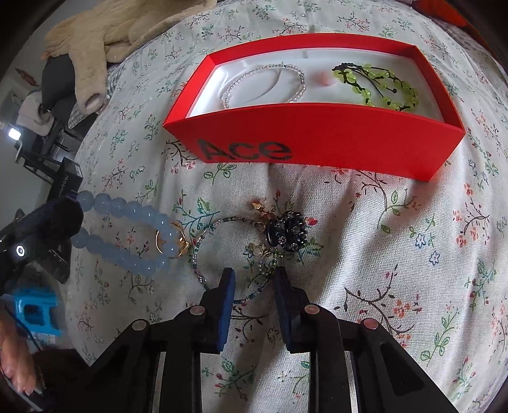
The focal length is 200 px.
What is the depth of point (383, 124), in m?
0.07
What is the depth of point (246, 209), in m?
0.14
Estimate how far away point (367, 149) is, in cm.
8.9
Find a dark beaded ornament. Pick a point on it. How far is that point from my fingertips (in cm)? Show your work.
Where the fingertips would meet: pixel (256, 277), depth ≈ 12.9 cm
Dark beaded ornament: pixel (286, 231), depth ≈ 11.5 cm
Ahead = object depth − fingertip depth = 11.5 − 12.9 = -1.4 cm
Right of the fingertips ≈ 1.8 cm
Down from the fingertips ≈ -3.2 cm
Straight-line distance = √(ahead² + right² + down²) = √((-1.4)² + 1.8² + (-3.2)²) = 3.9 cm
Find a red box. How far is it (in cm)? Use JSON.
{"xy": [344, 135], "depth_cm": 8.5}
